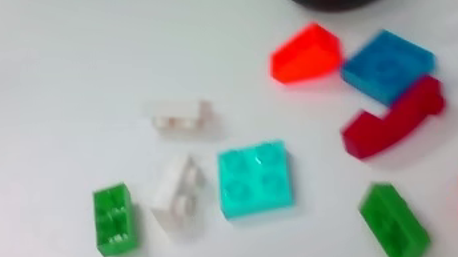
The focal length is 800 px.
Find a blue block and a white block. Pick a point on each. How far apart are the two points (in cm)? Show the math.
Blue block: pixel (390, 63), depth ~ 38.3 cm
White block: pixel (173, 205), depth ~ 35.8 cm
Offset in the image plane ~ 12.0 cm
Depth offset = 38.3 - 35.8 = 2.5 cm
Total distance = sqrt(offset in the image plane**2 + depth offset**2) = sqrt(12.0**2 + 2.5**2) = 12.3 cm
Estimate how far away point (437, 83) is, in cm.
36.3
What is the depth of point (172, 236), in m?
0.364
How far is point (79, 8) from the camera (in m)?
0.506
